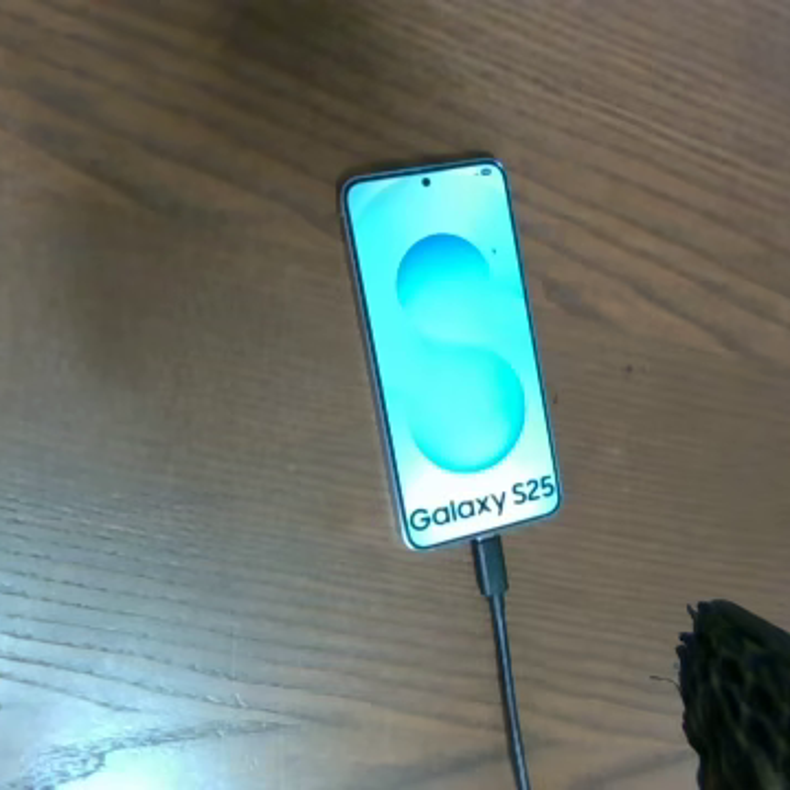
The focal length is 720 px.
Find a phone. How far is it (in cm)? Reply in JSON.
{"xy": [429, 211], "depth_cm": 27.4}
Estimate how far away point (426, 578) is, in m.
0.286
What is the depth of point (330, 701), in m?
0.277
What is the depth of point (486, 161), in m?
0.280
